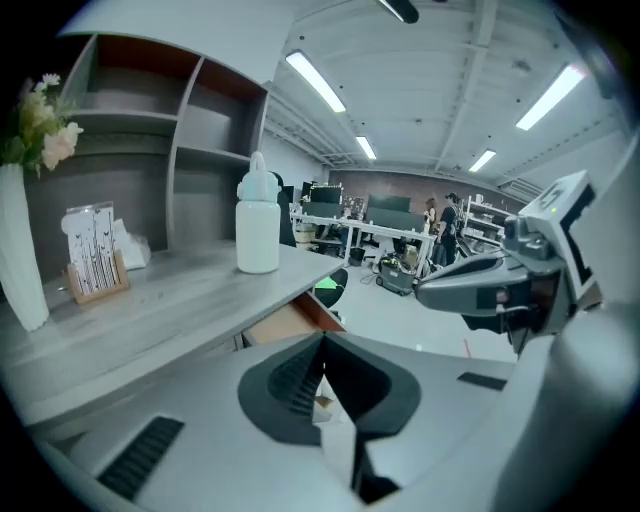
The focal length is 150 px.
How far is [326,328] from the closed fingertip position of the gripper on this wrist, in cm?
27.2

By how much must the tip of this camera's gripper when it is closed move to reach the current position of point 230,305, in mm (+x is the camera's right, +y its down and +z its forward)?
(-124, 9, 62)

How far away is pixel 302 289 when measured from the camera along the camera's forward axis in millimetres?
245

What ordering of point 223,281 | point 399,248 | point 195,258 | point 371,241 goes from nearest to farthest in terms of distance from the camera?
point 223,281 < point 195,258 < point 399,248 < point 371,241

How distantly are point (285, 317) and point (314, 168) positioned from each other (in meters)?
5.504

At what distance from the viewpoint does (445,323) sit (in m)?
1.266

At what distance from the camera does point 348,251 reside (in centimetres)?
255.8

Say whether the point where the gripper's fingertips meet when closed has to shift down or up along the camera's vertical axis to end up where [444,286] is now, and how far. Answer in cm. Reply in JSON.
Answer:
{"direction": "up", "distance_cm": 2.6}

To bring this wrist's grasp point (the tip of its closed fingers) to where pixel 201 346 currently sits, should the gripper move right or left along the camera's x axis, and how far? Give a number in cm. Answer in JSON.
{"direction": "left", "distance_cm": 12.1}

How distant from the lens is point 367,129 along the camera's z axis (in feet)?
8.909

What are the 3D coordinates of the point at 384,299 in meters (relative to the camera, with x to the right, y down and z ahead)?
(0.788, 0.526, 1.749)

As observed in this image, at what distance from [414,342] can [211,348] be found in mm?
1488

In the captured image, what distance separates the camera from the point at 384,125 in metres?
2.420

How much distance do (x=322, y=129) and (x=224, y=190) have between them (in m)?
3.800

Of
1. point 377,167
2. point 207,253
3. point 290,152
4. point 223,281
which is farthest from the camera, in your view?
point 377,167

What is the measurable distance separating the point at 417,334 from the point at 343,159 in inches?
205.72

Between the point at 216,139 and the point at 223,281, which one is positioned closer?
the point at 223,281

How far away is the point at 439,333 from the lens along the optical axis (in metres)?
1.145

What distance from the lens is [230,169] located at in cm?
45.2

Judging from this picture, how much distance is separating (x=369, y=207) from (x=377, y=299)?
1388 mm

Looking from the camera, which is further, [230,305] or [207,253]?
[207,253]

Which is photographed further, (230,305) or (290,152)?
(290,152)

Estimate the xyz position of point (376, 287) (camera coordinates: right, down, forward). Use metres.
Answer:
(0.788, 0.432, 2.043)

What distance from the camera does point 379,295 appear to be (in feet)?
6.017

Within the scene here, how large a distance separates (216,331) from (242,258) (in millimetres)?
148

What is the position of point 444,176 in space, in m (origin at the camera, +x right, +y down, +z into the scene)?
(3.765, -2.469, 3.495)

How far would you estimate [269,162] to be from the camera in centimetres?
343.8
